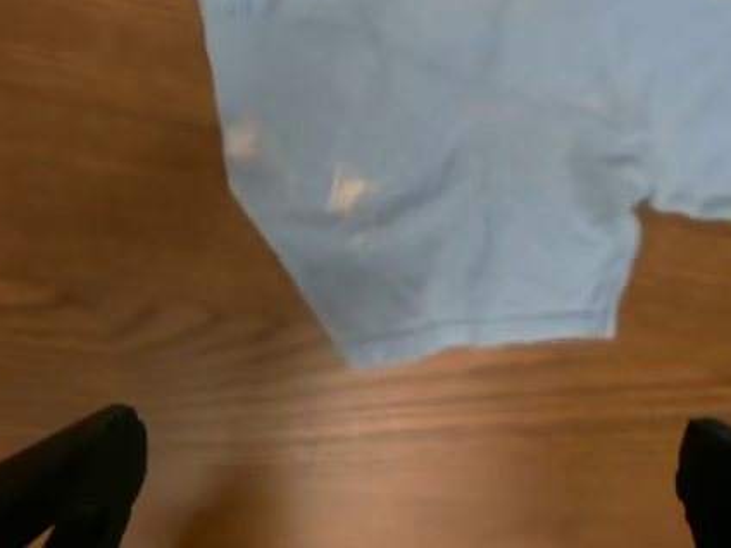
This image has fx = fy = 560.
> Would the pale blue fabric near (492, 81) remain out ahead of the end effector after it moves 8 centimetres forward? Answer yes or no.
yes
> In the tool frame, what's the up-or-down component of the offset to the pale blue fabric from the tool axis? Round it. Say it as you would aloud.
up: two centimetres
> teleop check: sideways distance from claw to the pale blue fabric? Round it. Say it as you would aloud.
right: four centimetres
